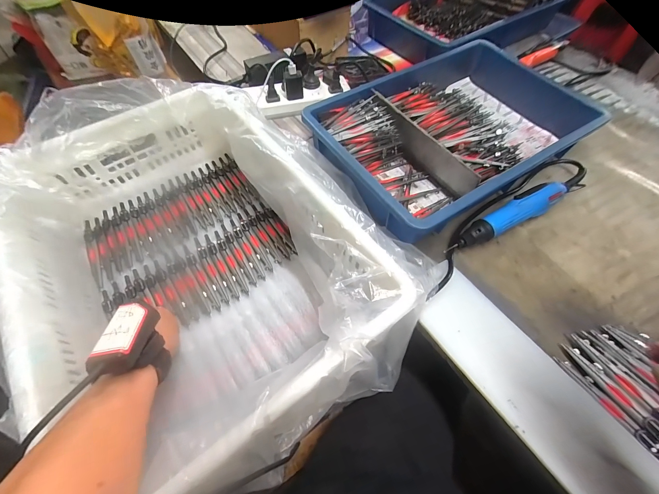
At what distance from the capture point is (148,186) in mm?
530

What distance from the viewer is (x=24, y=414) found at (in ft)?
0.786

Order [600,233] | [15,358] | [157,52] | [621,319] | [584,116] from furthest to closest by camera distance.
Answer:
[157,52] → [584,116] → [600,233] → [621,319] → [15,358]

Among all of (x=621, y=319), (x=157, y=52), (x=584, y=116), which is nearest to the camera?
(x=621, y=319)

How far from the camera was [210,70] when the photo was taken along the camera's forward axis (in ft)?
2.210

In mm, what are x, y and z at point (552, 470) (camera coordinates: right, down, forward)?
(224, 225, 294)

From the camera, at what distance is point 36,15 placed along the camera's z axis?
0.711 meters

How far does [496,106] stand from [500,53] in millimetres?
98

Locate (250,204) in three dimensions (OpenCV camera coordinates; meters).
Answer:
(-0.144, -0.078, 0.532)

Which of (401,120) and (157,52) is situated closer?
(401,120)

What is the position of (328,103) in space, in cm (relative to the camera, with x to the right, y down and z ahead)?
(-0.1, -24.0, 49.1)

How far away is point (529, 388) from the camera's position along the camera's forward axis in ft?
1.085

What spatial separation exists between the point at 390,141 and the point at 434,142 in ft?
0.245

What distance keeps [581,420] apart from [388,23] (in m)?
0.846

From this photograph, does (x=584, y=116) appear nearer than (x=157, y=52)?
Yes

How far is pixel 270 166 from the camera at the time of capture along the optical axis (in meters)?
0.390

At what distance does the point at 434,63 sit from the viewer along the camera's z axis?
0.555 meters

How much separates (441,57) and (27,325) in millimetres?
730

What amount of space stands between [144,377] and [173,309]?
0.168 m

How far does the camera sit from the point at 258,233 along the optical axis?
49.0cm

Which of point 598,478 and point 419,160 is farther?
point 419,160

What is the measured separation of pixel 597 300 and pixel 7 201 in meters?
0.765

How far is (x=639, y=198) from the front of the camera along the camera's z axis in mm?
505
